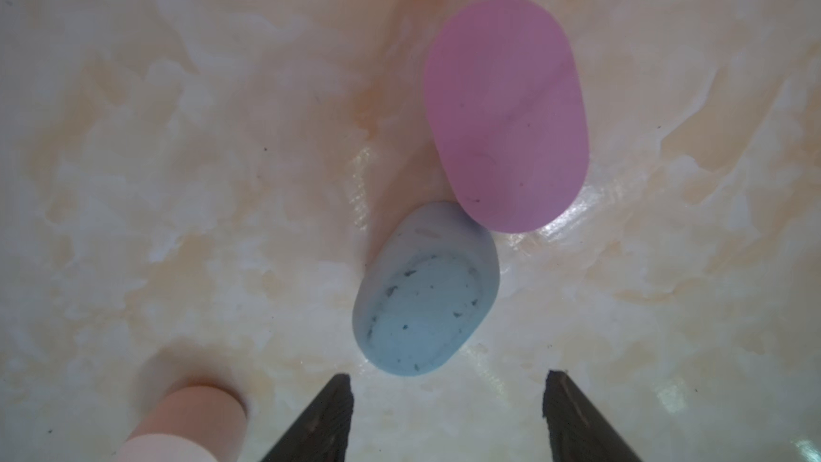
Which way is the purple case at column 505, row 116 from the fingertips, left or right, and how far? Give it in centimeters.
right 1.5 cm
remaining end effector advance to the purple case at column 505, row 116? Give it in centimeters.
2.4 cm
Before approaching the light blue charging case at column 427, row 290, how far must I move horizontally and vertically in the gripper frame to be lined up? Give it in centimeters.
left 0.6 cm; up 2.5 cm
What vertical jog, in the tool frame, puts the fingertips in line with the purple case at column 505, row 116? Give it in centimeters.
up 7.1 cm
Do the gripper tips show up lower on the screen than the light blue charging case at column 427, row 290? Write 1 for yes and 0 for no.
1
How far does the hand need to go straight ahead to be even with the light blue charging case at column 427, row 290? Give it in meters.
0.014 m
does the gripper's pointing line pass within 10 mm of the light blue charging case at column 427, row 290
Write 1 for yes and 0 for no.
0
